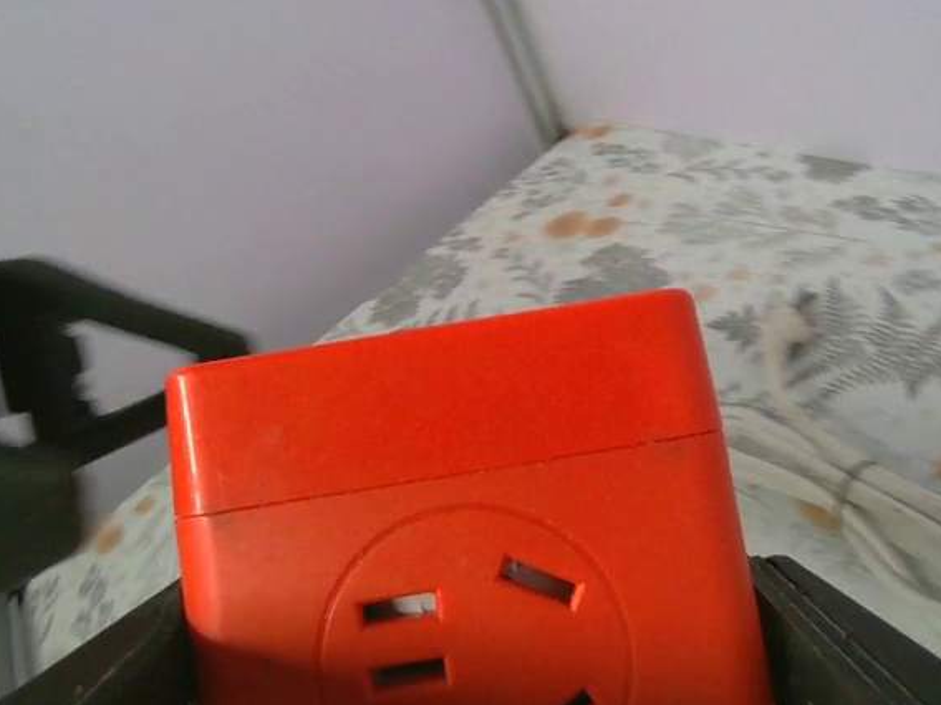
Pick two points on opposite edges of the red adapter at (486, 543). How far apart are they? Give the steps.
Physical span ≈ 5.9 cm
Edge pixels: (183, 582), (737, 511)
Apparent span = √((737 - 183)² + (582 - 511)²) = 559 px
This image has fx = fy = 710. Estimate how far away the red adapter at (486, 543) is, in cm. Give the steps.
Depth = focal length · physical span / apparent span = 710 · 5.9 / 559 = 7.5 cm
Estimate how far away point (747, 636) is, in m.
0.075
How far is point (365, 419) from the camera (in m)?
0.075
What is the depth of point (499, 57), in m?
0.756
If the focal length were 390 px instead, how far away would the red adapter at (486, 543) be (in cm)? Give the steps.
Depth = focal length · physical span / apparent span = 390 · 5.9 / 559 = 4.1 cm
